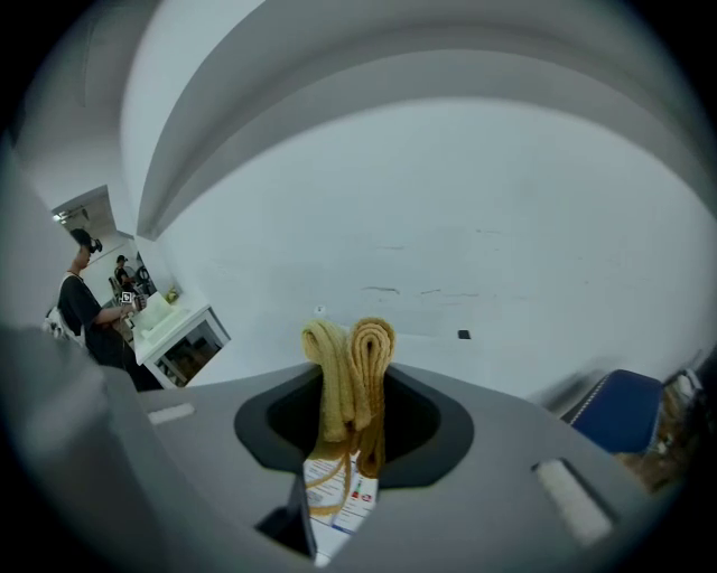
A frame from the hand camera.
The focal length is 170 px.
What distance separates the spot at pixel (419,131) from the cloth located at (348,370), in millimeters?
316
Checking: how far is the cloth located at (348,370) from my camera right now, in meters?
0.09
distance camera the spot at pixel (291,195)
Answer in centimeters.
33
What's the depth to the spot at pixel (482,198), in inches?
9
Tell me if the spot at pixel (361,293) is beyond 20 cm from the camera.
yes
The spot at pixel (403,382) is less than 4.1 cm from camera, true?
no
